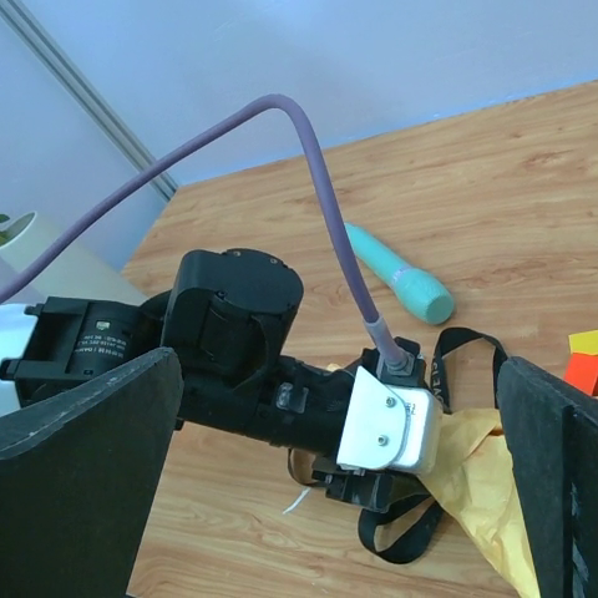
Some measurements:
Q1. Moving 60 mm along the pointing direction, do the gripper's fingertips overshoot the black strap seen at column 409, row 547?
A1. yes

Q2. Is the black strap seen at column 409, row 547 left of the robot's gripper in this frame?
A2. no

